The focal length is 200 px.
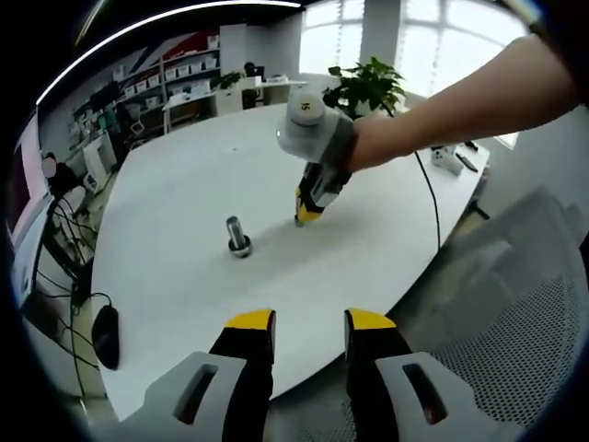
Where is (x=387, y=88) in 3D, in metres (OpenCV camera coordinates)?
(0.384, -0.649, 0.706)

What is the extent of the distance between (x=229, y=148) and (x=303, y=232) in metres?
0.423

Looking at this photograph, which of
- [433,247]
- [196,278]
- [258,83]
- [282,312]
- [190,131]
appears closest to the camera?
[282,312]

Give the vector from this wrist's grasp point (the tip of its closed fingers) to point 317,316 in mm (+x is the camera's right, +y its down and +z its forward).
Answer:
(15, 66, 105)

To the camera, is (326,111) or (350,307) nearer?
(326,111)

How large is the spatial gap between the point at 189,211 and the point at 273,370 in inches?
13.16

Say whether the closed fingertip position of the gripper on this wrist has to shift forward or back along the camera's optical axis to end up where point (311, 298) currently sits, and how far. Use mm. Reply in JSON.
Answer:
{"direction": "forward", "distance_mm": 122}

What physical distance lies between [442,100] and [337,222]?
26.0cm

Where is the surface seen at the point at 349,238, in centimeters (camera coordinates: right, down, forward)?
(7.0, 2.4, 32.0)

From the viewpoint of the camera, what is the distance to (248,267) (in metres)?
0.275

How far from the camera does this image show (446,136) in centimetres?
15.8

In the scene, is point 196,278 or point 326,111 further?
point 196,278

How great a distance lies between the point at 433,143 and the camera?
171 mm

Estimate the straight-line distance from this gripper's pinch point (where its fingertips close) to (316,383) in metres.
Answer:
0.143

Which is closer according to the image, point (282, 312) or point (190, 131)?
point (282, 312)

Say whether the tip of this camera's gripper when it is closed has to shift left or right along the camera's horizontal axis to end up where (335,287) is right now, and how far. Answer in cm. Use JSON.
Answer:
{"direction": "right", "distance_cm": 4.1}

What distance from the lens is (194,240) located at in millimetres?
301

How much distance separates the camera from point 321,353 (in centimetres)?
19.5

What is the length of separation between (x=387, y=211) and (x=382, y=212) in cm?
1.5

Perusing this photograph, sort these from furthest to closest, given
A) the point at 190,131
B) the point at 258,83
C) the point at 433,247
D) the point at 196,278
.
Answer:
the point at 258,83 → the point at 190,131 → the point at 433,247 → the point at 196,278

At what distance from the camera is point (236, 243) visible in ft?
0.881

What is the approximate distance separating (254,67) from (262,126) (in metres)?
3.189

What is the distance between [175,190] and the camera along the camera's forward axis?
15.82 inches

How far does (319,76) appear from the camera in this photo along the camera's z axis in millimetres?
2861

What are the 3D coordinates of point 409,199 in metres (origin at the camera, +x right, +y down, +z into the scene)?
(0.240, -0.060, 0.410)

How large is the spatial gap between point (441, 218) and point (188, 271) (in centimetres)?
51.1

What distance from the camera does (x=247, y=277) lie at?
262 mm
